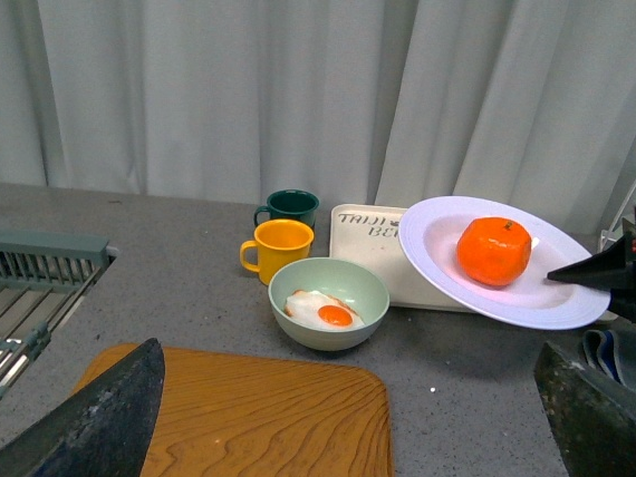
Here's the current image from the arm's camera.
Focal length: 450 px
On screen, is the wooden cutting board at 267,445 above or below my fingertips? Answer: below
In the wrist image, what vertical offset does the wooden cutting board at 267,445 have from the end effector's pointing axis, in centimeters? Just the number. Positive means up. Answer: -24.8
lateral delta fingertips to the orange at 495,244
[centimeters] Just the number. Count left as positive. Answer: -18.3
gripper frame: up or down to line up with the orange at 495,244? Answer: down
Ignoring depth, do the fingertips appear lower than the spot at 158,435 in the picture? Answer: no
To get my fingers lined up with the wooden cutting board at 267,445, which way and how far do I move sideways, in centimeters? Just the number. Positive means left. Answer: 4.2
